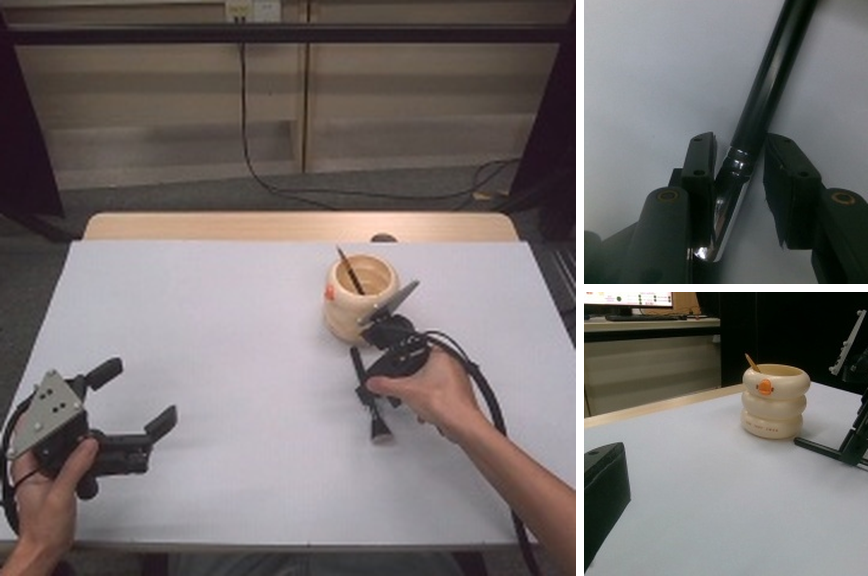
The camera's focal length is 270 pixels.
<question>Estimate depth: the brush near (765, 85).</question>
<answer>About 8.8 cm</answer>
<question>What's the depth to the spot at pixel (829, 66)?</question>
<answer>About 10.4 cm</answer>
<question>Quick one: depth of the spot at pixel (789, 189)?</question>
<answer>About 7.1 cm</answer>
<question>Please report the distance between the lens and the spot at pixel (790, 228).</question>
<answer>About 7.3 cm</answer>
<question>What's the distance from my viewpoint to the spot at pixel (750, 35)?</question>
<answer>About 10.8 cm</answer>
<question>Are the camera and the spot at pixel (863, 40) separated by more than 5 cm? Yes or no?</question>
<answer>Yes</answer>
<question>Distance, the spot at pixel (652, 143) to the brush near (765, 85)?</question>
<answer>About 5.8 cm</answer>
